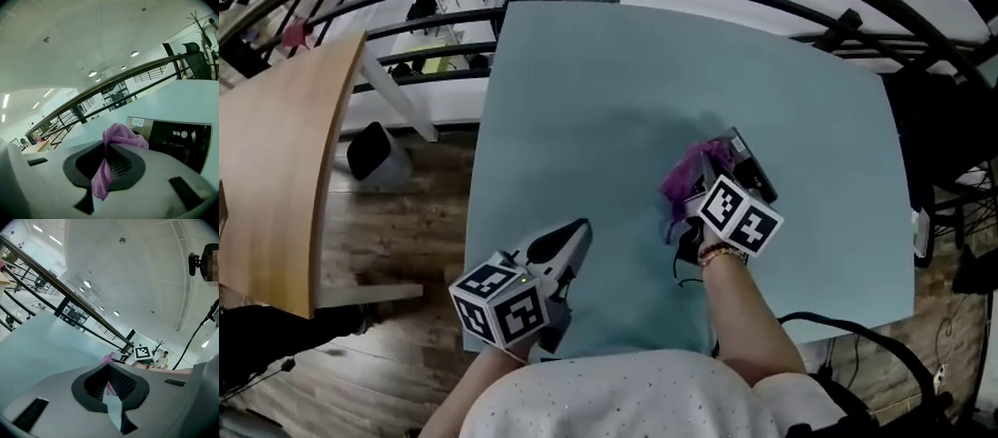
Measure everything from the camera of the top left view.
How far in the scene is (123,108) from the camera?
1.642ft

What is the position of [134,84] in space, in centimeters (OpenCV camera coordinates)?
(248.3, -244.4, 615.9)

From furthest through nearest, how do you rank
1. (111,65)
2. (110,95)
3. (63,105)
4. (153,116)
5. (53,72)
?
1. (110,95)
2. (111,65)
3. (53,72)
4. (63,105)
5. (153,116)

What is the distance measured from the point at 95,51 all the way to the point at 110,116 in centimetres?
392.4

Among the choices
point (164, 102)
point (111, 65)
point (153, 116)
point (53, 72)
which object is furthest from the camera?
point (111, 65)

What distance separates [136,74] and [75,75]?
14.511ft

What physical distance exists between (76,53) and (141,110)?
3680 millimetres

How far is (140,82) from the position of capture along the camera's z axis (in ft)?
17.633

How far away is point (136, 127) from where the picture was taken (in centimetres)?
12.7

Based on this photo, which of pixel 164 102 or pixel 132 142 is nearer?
pixel 132 142

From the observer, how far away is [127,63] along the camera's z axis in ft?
15.647

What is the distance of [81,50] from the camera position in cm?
227.4

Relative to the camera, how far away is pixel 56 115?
24.95 inches

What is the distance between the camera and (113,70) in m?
5.295

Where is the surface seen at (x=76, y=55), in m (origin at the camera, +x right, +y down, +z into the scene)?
(-1.565, -2.650, 2.396)

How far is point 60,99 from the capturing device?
4.178 m

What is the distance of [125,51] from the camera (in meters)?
3.386

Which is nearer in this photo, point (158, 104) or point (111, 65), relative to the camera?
point (158, 104)

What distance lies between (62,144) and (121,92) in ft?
23.119

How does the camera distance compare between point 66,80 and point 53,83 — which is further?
point 66,80

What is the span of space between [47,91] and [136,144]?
18.497 feet

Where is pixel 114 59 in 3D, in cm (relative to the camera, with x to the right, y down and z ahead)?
(37.5, -359.2, 399.6)

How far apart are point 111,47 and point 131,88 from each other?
438.4 cm
